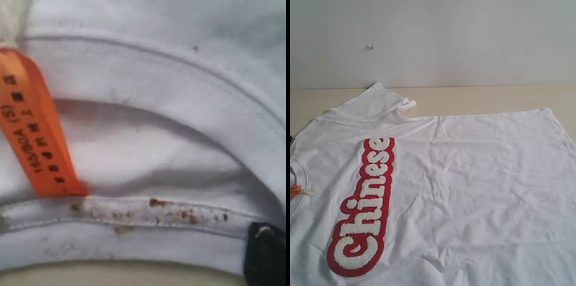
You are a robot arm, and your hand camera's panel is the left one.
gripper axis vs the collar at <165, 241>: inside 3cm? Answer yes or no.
Yes
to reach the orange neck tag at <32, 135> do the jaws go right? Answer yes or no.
No
